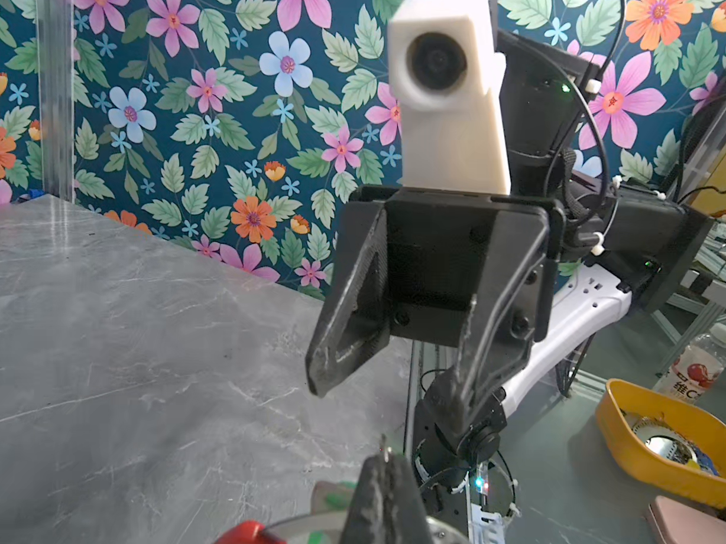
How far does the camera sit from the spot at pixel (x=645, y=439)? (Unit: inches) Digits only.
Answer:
25.5
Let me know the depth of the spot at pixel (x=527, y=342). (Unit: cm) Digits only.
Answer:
16.2
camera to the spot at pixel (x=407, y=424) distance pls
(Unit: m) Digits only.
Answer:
0.563
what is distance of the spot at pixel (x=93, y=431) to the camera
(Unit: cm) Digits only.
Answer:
43.8
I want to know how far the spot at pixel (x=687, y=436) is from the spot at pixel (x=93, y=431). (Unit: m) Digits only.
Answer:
0.901
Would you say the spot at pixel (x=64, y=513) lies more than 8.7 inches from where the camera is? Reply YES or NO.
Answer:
YES
